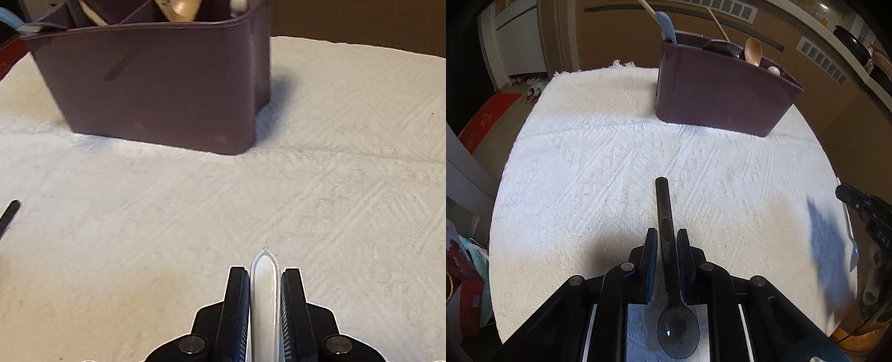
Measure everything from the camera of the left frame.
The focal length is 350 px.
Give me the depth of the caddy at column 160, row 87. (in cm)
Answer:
22
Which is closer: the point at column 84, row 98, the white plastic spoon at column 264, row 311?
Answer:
white plastic spoon at column 264, row 311
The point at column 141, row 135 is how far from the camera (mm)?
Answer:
268
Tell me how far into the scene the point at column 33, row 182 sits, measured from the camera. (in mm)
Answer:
267
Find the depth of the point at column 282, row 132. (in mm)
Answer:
261
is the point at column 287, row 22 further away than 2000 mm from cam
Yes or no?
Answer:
no
